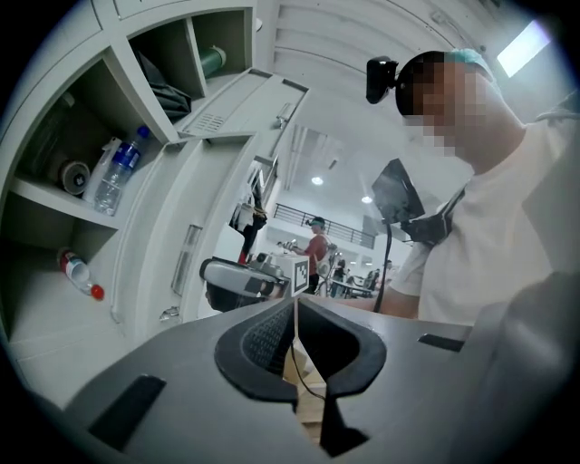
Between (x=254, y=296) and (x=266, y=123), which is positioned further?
(x=266, y=123)

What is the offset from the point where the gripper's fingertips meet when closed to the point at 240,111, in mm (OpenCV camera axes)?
(-155, -390, 183)

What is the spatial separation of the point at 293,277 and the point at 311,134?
4.892 metres

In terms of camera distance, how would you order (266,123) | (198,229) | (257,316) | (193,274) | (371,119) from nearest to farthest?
(257,316)
(193,274)
(198,229)
(266,123)
(371,119)

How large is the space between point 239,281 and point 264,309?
82mm

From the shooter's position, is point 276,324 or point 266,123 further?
point 266,123

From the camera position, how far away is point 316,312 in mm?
82

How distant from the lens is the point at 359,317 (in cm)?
7.0

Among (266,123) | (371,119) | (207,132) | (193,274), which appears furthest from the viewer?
(371,119)

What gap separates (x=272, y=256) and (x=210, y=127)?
35.5 centimetres

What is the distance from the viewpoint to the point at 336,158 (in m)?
4.311

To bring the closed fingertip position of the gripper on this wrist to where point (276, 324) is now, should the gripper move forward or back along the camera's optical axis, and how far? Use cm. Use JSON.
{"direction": "back", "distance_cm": 2.9}

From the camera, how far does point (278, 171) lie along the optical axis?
5.500 m

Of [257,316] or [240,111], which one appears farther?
[240,111]

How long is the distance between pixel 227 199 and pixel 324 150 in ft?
16.476

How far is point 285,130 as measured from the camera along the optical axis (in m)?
0.320

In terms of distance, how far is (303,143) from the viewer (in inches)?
165.58

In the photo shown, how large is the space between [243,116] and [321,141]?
4.653 meters

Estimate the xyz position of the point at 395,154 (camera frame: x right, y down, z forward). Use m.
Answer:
(1.299, -0.989, 1.373)

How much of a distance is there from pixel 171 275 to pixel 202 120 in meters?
0.382

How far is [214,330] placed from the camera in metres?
0.054

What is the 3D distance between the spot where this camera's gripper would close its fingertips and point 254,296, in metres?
0.092

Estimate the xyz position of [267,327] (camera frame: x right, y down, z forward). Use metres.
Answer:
(-0.016, 0.058, 0.072)

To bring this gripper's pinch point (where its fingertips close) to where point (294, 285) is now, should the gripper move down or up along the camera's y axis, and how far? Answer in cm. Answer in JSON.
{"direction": "down", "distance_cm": 3.6}

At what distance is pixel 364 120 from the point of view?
1.178 metres

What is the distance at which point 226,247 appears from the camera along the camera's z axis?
2.491 ft

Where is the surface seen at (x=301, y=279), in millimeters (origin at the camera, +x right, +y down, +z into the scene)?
(14, 87, 241)
